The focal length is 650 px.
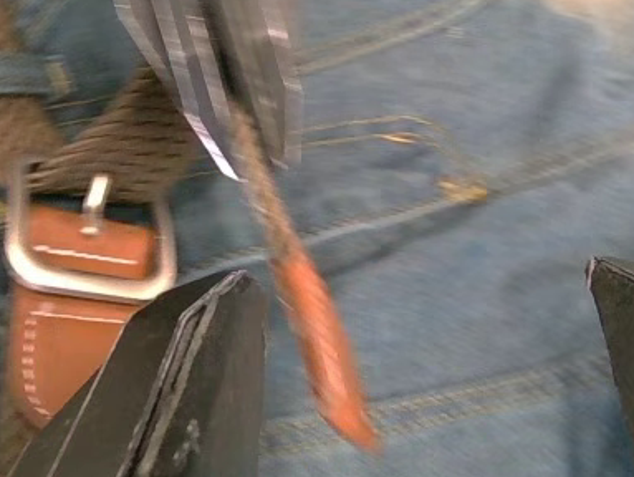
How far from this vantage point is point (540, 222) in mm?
224

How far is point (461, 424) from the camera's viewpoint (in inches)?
7.62

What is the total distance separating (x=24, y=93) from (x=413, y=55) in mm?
135

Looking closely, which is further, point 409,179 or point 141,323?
point 409,179

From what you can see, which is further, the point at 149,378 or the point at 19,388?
the point at 19,388

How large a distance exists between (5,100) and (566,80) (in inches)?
8.01

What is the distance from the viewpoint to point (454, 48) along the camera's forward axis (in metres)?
0.250

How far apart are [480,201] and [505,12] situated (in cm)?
9.2

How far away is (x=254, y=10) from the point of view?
0.130m

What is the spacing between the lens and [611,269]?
0.092 metres

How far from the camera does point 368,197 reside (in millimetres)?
219

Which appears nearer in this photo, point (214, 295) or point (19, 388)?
point (214, 295)

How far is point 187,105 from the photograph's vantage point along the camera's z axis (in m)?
0.132

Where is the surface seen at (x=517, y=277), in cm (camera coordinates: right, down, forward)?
(6.8, 1.3, 21.4)

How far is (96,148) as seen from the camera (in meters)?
0.160

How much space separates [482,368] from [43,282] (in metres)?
0.128

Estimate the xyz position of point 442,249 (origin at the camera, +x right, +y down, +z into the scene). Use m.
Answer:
(0.043, 0.004, 0.216)

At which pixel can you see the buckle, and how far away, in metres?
(83, 242), 0.155 metres
